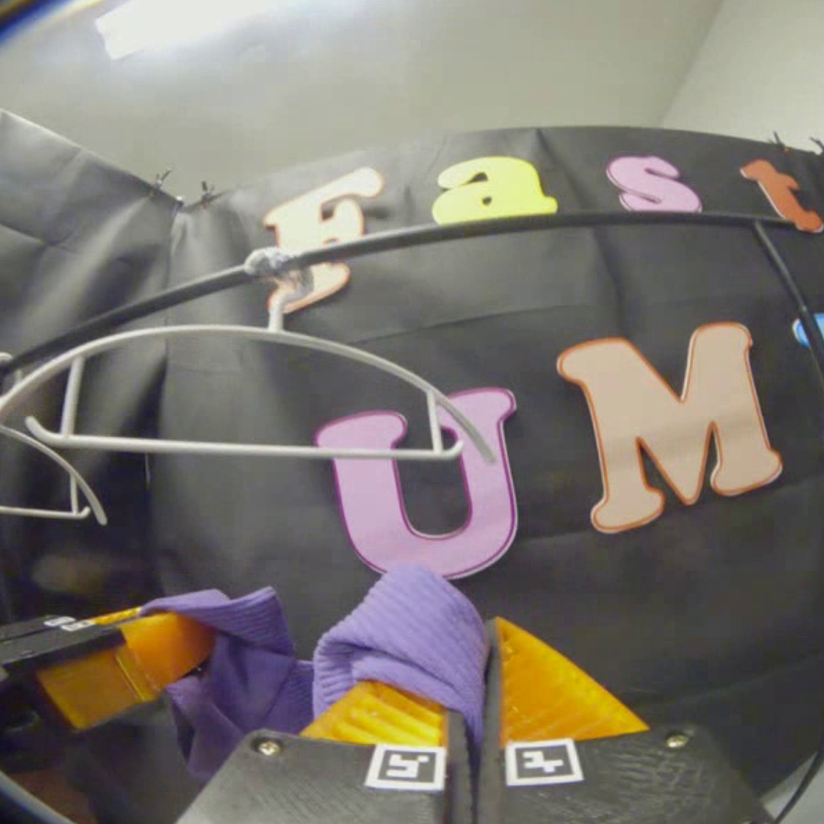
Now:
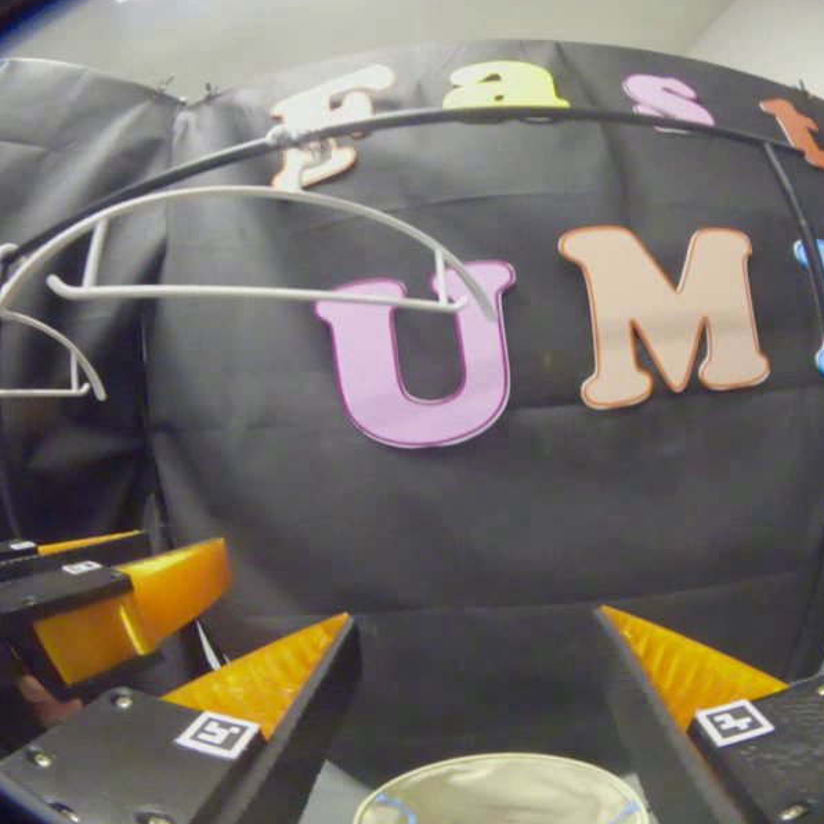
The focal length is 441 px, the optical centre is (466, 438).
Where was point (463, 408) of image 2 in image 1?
[471, 541]
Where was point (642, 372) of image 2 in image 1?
[652, 490]
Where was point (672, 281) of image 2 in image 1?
[675, 389]
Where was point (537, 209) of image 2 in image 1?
[532, 325]
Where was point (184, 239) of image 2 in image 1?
[183, 361]
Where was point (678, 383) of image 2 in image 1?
[690, 496]
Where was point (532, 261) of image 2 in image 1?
[532, 384]
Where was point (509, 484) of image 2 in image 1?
[524, 614]
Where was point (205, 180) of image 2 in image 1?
[196, 309]
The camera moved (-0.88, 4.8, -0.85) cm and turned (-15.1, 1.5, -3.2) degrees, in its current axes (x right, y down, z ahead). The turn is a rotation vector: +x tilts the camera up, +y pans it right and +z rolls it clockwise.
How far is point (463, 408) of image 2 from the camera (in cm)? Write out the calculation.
Same point in image 1: (471, 541)
Lens distortion: too large to triangulate
Depth by eye: about 63.3 cm
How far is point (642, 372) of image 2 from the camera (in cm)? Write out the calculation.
Same point in image 1: (652, 490)
Lens distortion: too large to triangulate
Depth by eye: about 61.2 cm
